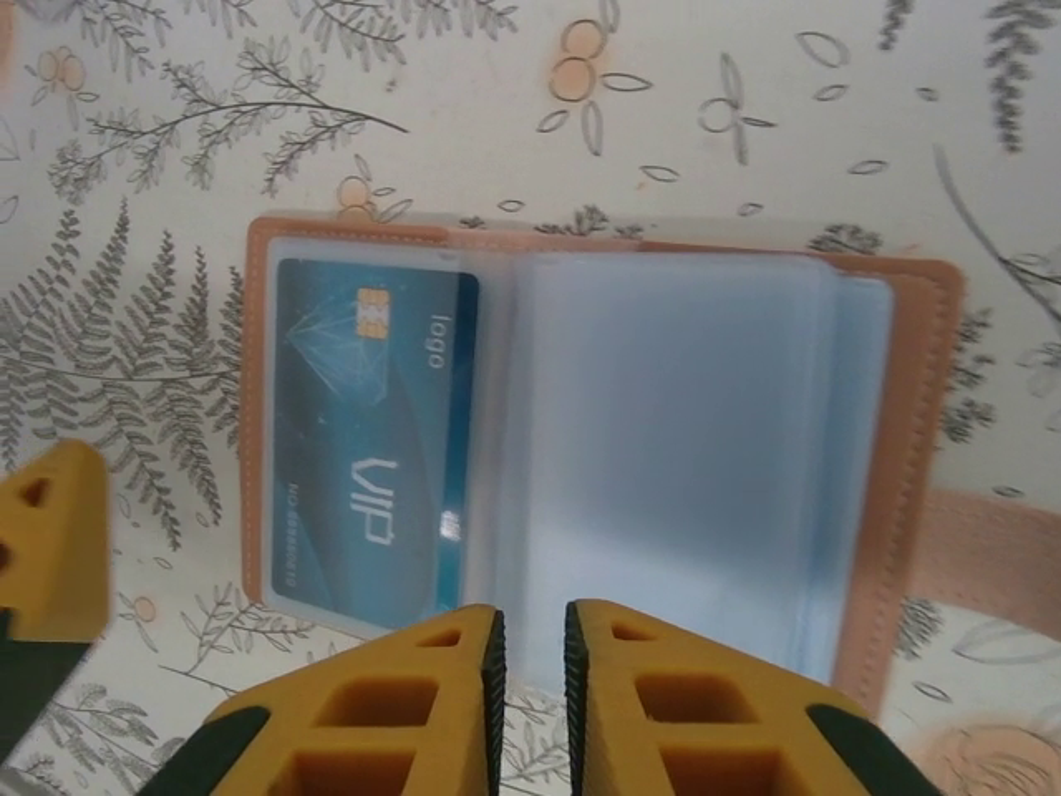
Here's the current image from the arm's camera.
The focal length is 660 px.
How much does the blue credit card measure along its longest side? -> 0.087 meters
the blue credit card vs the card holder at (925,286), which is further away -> The blue credit card
